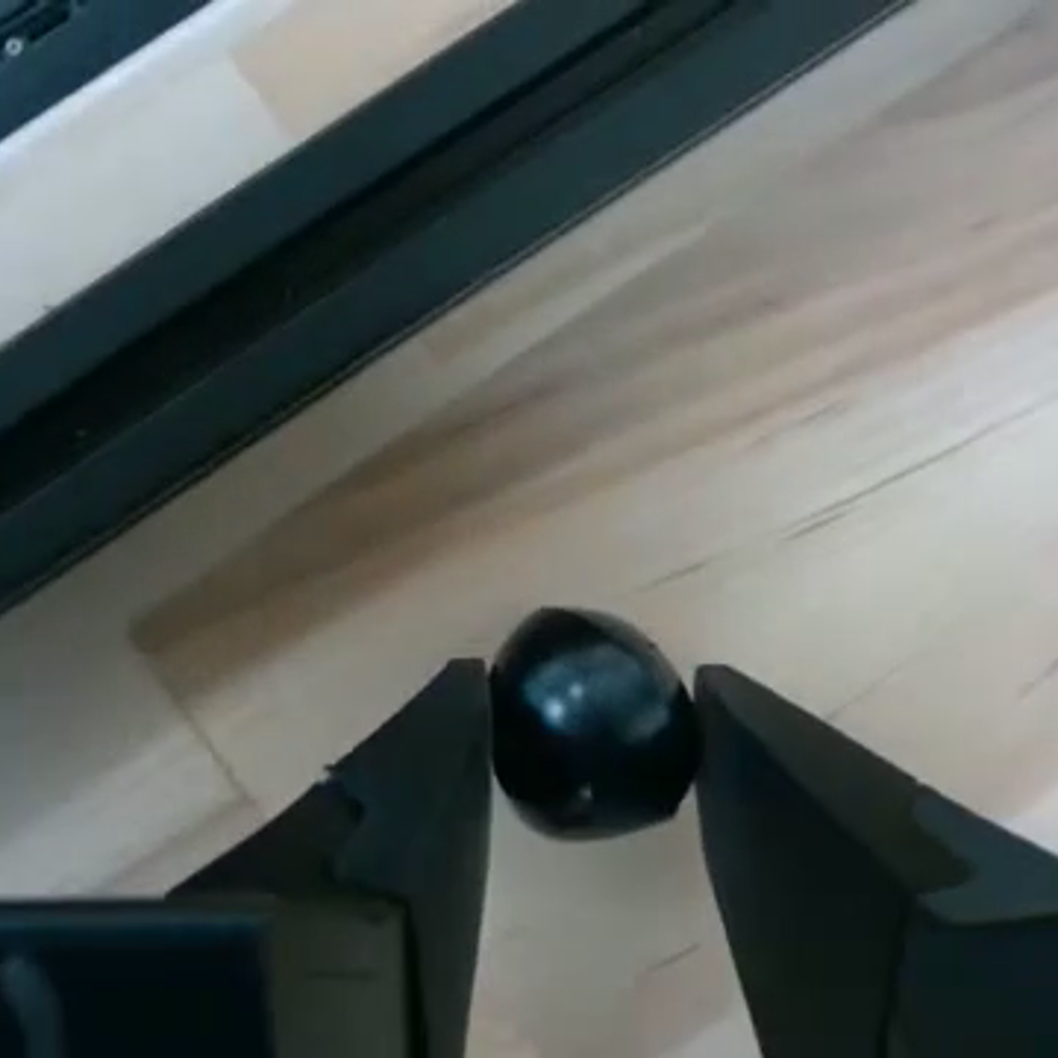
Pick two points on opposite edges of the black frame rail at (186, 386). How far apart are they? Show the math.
True size ≈ 2.4 cm
Opposite edges: (111, 275), (231, 453)
Apparent size = √((231 − 111)² + (453 − 275)²) = 215 px
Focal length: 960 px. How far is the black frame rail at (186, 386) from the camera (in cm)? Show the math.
Distance from the camera = focal length × true size ÷ apparent size = 960 × 2.4 ÷ 215 = 10.7 cm
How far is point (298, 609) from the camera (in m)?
0.119
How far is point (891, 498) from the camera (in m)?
0.124
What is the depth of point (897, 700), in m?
0.127
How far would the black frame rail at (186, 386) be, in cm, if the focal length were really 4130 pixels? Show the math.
Distance from the camera = focal length × true size ÷ apparent size = 4130 × 2.4 ÷ 215 = 46.1 cm
